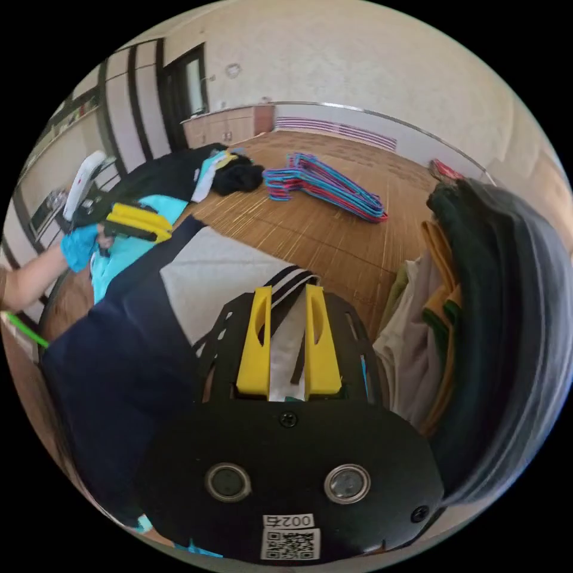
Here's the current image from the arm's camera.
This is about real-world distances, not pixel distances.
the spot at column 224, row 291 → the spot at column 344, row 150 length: 138.6 cm.
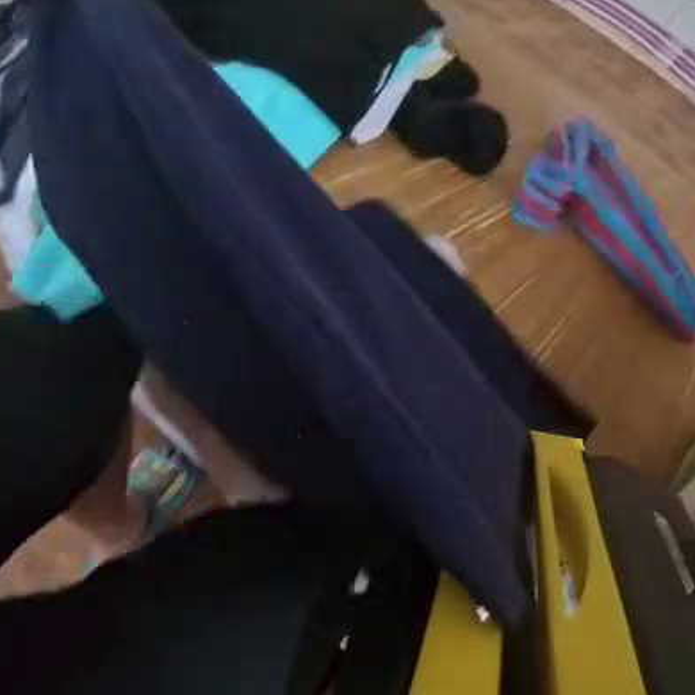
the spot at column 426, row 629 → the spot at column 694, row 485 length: 53.1 cm.
